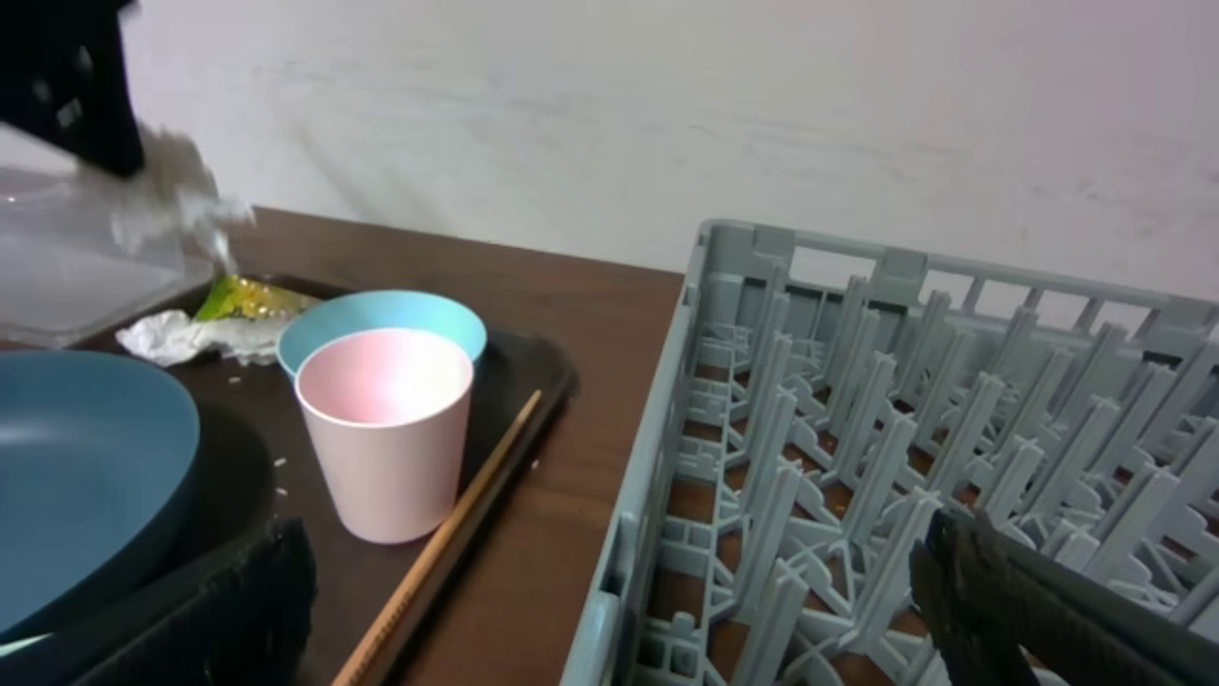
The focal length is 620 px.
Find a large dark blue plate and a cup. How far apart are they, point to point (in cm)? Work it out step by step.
Large dark blue plate: pixel (99, 416), depth ≈ 32.3 cm
Cup: pixel (387, 378), depth ≈ 30.4 cm
Gap in the image plane ≈ 16.1 cm
Depth gap = 32.3 − 30.4 = 1.9 cm
Total distance = √(gap in the image plane² + depth gap²) = √(16.1² + 1.9²) = 16.2 cm
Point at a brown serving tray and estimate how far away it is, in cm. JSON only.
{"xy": [252, 420], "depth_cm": 36.1}
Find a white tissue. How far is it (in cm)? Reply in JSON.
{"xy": [162, 340], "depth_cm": 40.0}
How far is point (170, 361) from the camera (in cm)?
39.5
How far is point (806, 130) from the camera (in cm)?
53.9
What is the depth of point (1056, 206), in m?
0.533
